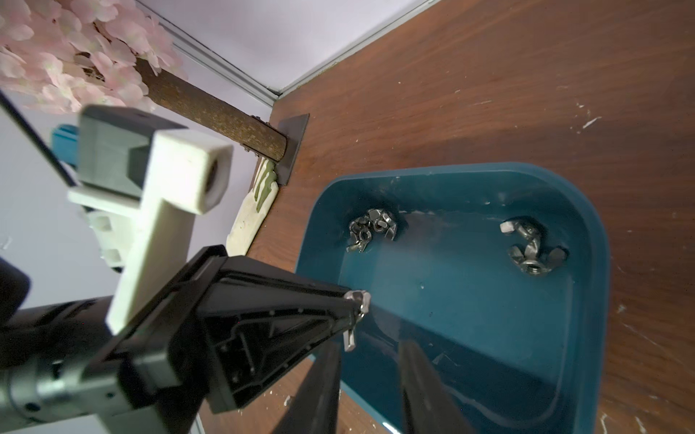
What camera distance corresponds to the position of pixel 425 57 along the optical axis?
312 mm

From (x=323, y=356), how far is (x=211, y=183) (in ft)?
0.289

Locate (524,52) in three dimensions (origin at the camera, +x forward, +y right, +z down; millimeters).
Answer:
(222, 152, -142)

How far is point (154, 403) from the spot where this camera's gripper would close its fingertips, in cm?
8.4

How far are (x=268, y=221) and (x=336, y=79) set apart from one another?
0.296m

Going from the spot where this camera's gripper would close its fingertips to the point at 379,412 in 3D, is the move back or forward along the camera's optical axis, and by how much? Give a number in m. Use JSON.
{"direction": "forward", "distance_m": 0.063}

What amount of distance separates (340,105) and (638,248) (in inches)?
15.74

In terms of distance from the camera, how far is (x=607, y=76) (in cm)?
17.5

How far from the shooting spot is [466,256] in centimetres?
20.7

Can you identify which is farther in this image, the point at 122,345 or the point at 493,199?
the point at 493,199

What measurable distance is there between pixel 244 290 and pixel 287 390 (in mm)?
274

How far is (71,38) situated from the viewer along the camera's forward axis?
0.940ft

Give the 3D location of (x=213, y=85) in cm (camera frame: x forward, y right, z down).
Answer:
(62.5, -37.4, -31.9)

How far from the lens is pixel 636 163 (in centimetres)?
15.2

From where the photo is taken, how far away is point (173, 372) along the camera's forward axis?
0.096 metres

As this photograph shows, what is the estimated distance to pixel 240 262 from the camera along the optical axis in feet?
0.492

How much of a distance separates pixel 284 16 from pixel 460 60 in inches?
14.55

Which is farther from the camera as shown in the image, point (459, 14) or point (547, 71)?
point (459, 14)

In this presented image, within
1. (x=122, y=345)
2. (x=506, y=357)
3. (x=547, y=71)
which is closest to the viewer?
(x=122, y=345)

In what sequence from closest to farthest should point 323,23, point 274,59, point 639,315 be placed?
point 639,315 → point 323,23 → point 274,59

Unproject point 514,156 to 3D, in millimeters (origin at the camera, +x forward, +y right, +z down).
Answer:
(206, 131, -49)

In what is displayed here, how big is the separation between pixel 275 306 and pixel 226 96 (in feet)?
2.287

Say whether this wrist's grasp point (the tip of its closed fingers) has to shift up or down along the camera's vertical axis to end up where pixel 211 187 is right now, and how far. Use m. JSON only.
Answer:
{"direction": "up", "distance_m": 0.064}

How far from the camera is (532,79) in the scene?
21.2 cm

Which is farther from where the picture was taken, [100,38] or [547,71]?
[100,38]

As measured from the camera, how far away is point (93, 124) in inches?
3.68

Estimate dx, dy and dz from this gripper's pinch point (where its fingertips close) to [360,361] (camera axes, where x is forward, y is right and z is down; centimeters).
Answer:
(12.5, 0.1, 7.0)
